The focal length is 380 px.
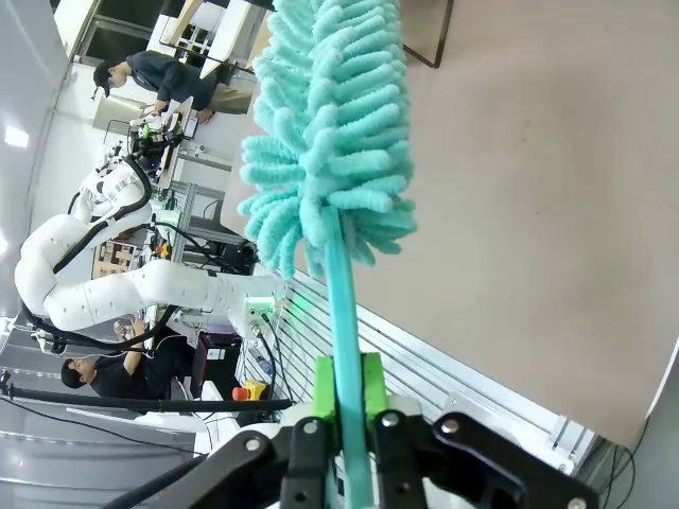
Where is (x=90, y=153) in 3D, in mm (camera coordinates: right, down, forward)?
(-3805, -1658, 4801)

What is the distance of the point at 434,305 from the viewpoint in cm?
46.5

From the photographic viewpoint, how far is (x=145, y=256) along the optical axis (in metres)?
2.839

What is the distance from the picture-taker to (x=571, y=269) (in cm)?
32.9

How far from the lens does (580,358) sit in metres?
0.307

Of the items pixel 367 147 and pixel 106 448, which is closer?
pixel 367 147

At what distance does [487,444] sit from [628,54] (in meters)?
0.424

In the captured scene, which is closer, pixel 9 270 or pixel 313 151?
pixel 313 151

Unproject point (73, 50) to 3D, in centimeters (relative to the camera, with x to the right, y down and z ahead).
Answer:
(-387.3, -307.5, 396.4)

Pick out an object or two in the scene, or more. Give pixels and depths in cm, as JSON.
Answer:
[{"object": "teal fluffy duster", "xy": [334, 126], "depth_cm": 12.1}]

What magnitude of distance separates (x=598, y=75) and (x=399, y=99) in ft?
1.149

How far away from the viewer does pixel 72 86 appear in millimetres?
4281

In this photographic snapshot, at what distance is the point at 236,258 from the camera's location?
263.0cm

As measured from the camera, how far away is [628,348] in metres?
0.270

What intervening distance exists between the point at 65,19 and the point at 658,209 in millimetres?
6265

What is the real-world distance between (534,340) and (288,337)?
0.747 m

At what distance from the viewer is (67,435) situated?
9.529 feet

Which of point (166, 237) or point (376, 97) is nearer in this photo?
point (376, 97)
